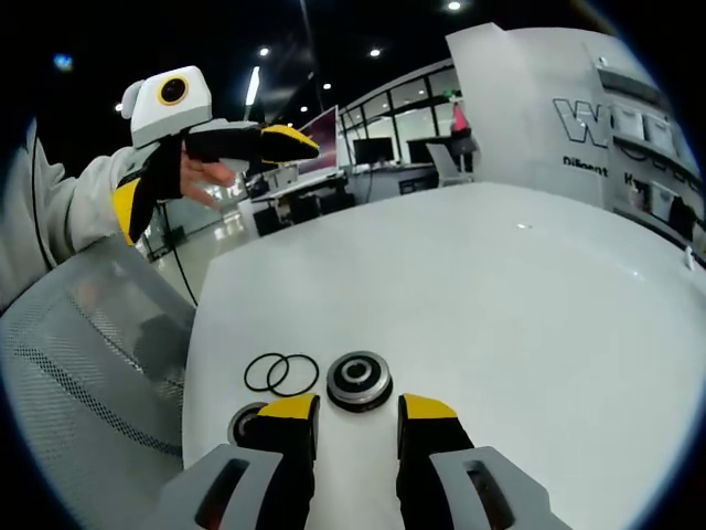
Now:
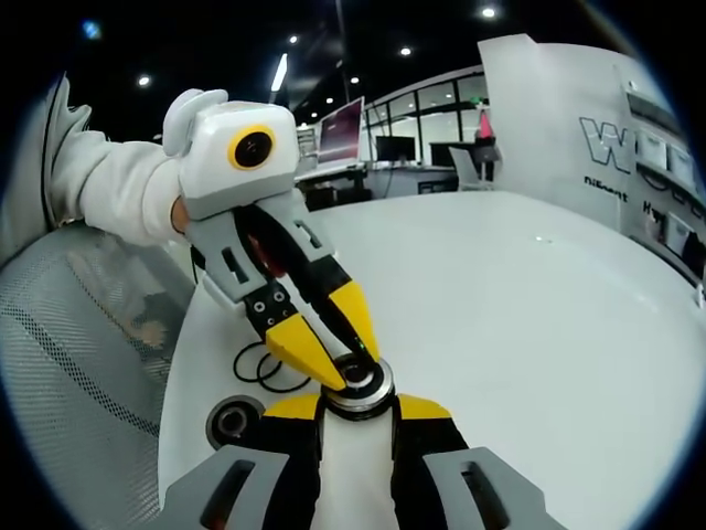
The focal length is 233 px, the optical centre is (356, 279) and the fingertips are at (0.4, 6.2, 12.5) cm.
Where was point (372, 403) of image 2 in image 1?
[373, 394]
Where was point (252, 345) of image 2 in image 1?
[261, 356]
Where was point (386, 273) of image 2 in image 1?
[377, 276]
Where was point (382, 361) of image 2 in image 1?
[378, 357]
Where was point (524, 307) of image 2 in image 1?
[512, 293]
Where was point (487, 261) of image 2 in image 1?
[472, 253]
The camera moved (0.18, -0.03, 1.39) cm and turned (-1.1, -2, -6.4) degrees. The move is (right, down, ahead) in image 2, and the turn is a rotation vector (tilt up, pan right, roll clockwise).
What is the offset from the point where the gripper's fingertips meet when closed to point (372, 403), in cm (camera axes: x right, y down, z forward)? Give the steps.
Match in image 1: (373, 394)
Lens distortion: too large to triangulate
Depth ≈ 11.1 cm
Right of the camera ≈ 0.9 cm
Down from the camera ≈ 6.6 cm
From the fingertips = (right, down, depth) − fingertips = (0.9, 6.6, 11.1) − (0.4, 6.2, 12.5) = (0.5, 0.4, -1.4) cm
Would closing now pinch that exact spot? yes
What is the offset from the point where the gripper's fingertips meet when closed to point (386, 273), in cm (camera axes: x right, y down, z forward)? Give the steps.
Match in image 1: (377, 276)
Lens distortion: small
Corrected for the turn = (377, 276) rotated by (1.1, 2, 6.4) degrees = (386, 274)
Shift in y = 274 − 273 = 1 px, too small to triangulate
Depth ≈ 27.2 cm
Right of the camera = (x − centre x) × depth ÷ focal length = (386 − 356) × 27.2 ÷ 233 = 3.5 cm
Down from the camera = (y − centre y) × depth ÷ focal length = (273 − 279) × 27.2 ÷ 233 = -0.7 cm
From the fingertips = (right, down, depth) − fingertips = (3.5, -0.7, 27.2) − (0.4, 6.2, 12.5) = (3.1, -6.9, 14.7) cm
Would closing now pinch that exact spot? no
